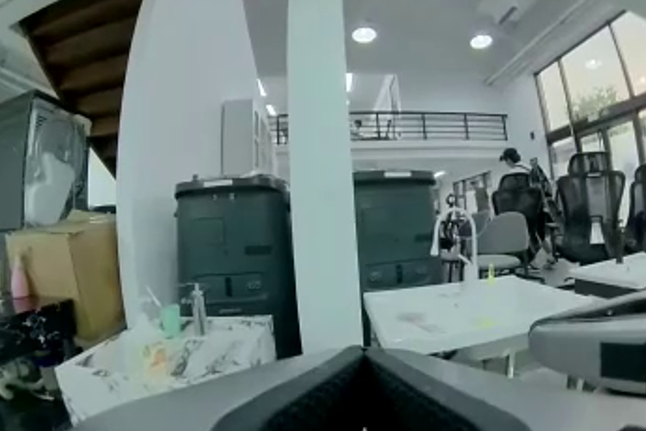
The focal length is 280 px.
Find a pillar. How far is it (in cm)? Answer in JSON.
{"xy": [323, 150], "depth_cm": 92.7}
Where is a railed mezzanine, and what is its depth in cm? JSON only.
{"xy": [392, 128], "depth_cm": 658.8}
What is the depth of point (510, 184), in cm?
239.6
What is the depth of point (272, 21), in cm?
390.6
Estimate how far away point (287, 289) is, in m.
1.23
